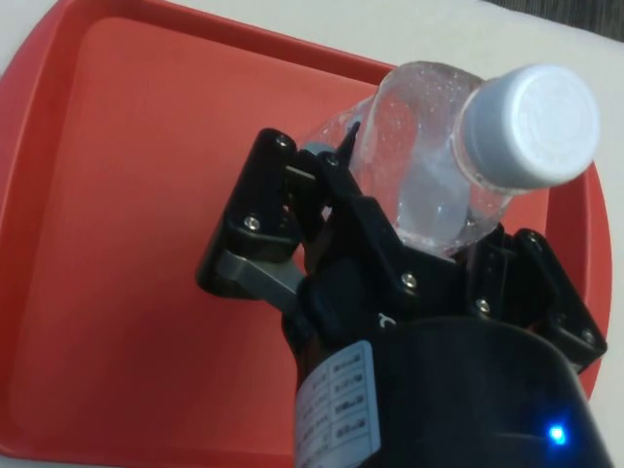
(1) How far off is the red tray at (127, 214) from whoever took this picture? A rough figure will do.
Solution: Looking through the camera, the red tray at (127, 214) is about 34 centimeters away.
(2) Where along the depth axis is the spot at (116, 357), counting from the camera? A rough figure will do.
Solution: From the lens, the spot at (116, 357) is about 33 centimeters away.
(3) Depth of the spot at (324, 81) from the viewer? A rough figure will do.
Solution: From the lens, the spot at (324, 81) is about 38 centimeters away.
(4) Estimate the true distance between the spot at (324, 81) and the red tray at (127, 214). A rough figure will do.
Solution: A straight line from the spot at (324, 81) to the red tray at (127, 214) would be 15 centimeters long.
